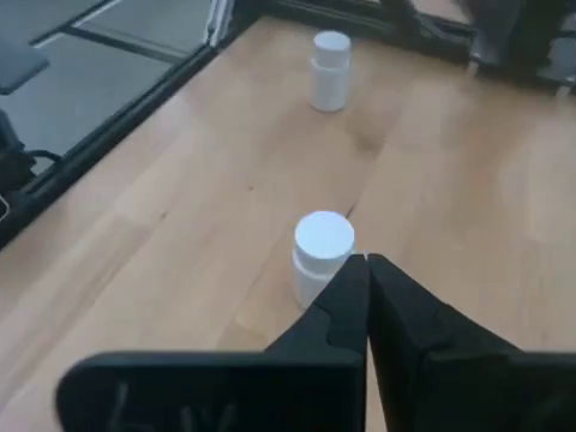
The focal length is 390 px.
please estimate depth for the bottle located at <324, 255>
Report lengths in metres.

Around 0.226 m.

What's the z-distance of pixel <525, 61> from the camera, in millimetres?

Depth: 439 mm.

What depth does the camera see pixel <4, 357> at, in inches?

10.4 in, roughly.

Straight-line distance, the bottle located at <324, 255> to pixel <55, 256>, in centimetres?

Approximately 21.2 cm.

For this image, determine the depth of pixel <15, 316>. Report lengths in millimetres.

I'd estimate 280 mm.

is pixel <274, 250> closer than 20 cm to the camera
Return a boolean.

False

